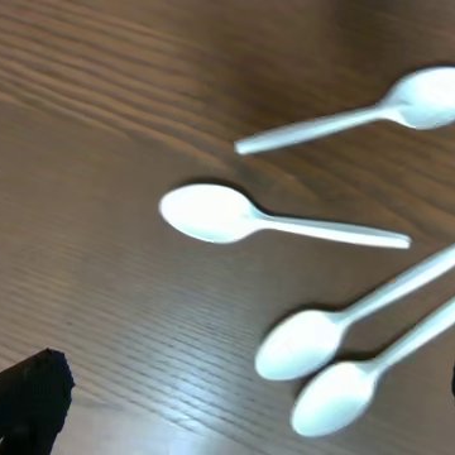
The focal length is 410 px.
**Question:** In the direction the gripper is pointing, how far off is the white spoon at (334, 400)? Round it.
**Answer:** Still 13 cm.

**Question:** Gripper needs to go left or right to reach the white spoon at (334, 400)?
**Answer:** Right, no doubt.

